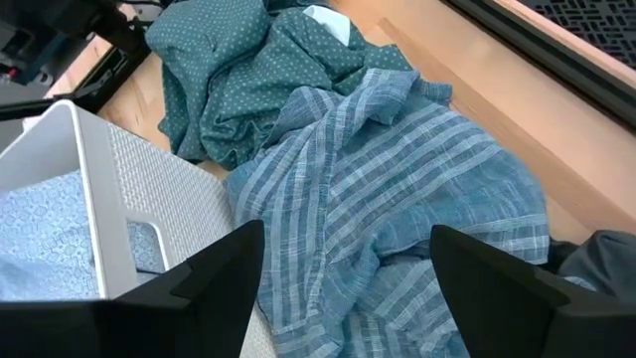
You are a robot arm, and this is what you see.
Question: does the camera sit more than 150mm from the striped garment at x=397, y=210
Answer: Yes.

Question: Nearer to camera: the spot at pixel x=6, y=282, or the spot at pixel x=484, y=325?
Answer: spot at pixel x=484, y=325

Question: Work out how far the spot at pixel x=322, y=96 is from the camera's viewpoint. Measure in mm. Number only.
Answer: 320

